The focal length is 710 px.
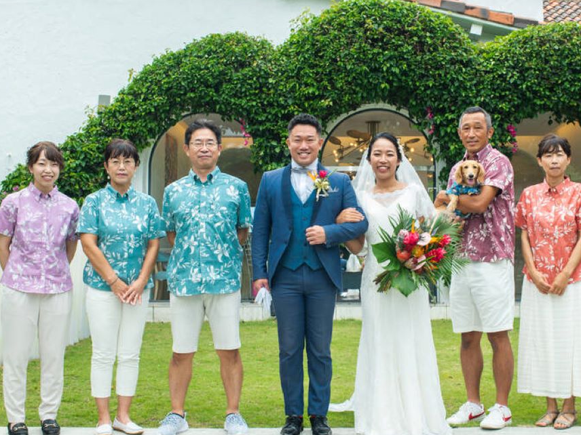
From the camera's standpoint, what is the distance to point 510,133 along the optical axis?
1170cm

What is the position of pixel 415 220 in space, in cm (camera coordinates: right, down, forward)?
(87, 2, 490)

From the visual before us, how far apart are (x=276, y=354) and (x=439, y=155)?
16.4ft

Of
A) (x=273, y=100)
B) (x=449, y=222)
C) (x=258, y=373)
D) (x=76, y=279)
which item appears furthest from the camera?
(x=273, y=100)

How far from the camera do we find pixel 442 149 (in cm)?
1175

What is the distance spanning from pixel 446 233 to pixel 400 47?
285 inches

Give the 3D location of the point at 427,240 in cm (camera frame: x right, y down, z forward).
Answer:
(90, 15, 464)

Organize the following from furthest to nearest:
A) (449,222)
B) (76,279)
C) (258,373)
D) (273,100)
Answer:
(273,100)
(76,279)
(258,373)
(449,222)

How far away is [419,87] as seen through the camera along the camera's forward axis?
11.5 m

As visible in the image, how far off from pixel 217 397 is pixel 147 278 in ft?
5.70

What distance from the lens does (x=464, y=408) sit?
5303 mm

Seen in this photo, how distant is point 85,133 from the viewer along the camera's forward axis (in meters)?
12.4

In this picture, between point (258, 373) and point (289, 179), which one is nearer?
point (289, 179)

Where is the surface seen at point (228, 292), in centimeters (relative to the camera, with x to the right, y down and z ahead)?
(-42, 51, 498)

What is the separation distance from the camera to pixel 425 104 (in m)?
11.7

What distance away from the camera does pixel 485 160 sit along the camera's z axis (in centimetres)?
521

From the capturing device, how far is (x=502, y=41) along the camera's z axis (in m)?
11.7

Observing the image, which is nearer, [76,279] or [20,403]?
[20,403]

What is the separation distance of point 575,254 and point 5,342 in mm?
4015

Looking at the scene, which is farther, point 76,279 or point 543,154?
point 76,279

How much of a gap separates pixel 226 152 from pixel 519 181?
705 cm

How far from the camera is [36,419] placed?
5689mm

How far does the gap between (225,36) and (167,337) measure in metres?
5.27
